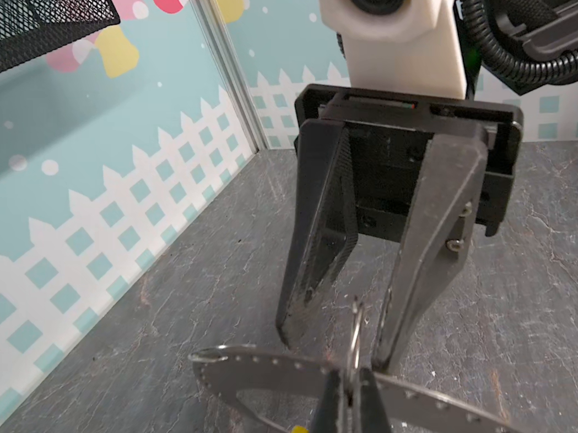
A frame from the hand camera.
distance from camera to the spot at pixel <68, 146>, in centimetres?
59.9 centimetres
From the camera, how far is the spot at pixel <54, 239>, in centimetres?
59.6 centimetres
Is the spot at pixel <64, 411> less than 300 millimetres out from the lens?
No
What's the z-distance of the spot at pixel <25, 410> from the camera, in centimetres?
52.9 centimetres
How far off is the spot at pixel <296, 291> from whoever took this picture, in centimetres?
13.0 centimetres
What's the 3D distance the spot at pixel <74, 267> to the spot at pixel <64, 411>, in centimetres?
19.5 centimetres
